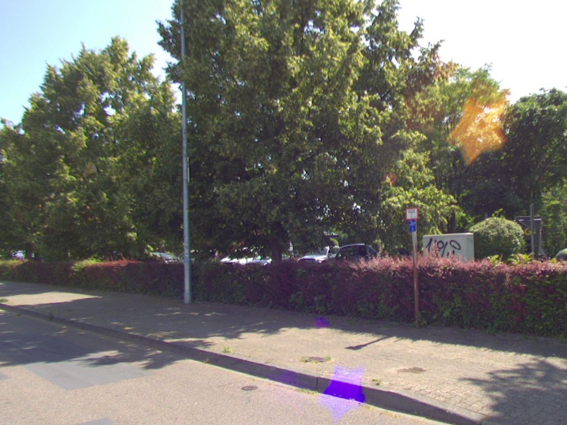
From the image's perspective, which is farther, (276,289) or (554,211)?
(554,211)

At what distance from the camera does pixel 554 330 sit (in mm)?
6594

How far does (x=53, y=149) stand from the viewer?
2370cm

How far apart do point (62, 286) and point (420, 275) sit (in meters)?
17.3

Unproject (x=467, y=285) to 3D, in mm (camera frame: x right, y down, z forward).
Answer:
(2962, 1133, 7597)

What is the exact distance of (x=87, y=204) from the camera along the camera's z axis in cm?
2244

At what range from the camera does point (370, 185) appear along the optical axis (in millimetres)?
11204

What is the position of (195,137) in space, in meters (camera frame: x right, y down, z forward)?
(-2.25, -1.88, 13.42)

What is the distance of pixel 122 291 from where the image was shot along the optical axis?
1712 cm

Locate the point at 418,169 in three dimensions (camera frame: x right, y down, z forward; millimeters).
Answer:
(4849, -1497, 17326)

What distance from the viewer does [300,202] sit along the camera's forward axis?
12644 millimetres

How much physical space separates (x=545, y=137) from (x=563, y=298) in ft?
48.8

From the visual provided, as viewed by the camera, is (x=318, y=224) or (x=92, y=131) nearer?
(x=318, y=224)

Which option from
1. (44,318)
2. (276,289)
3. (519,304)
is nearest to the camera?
(519,304)

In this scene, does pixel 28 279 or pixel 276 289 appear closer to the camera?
pixel 276 289

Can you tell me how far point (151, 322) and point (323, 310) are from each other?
3.71 metres

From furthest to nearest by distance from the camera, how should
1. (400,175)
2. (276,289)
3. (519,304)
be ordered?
(400,175) → (276,289) → (519,304)

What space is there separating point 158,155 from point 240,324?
679 centimetres

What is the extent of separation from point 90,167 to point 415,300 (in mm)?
22907

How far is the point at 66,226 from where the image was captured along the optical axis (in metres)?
21.6

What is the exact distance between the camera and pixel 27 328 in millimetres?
11586

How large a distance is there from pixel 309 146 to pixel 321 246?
2.42 m

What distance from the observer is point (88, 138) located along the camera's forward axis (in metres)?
23.9
